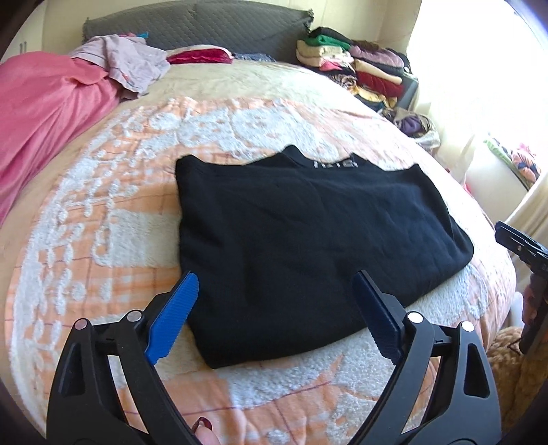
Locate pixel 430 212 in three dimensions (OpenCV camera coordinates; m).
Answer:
(0.256, -0.011, 0.276)

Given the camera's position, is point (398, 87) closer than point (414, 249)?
No

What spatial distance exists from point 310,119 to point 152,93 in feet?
1.724

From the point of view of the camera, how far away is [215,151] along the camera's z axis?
307mm

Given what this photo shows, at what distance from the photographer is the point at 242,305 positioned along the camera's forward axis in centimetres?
14.3

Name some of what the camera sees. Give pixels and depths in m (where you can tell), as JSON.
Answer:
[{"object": "lilac garment", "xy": [127, 62]}, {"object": "black garment", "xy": [308, 240], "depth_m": 0.189}, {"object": "orange-and-white bedspread", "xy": [103, 240], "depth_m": 0.171}, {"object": "pink blanket", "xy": [45, 113]}]

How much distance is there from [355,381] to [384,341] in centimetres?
10.7

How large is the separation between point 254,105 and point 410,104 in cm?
178.7

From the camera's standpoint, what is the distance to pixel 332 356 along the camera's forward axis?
0.141 m

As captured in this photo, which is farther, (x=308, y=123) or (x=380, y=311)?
(x=308, y=123)

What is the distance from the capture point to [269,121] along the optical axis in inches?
16.75

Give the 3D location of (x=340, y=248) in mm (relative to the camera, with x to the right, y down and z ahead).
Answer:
(64, 28, 194)

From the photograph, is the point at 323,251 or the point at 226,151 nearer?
the point at 323,251

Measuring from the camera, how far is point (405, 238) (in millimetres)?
223

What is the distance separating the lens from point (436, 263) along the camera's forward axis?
0.202m

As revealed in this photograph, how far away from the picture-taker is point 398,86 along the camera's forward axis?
1352mm

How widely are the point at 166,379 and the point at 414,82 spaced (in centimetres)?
224.1

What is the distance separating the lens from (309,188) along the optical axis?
0.244m
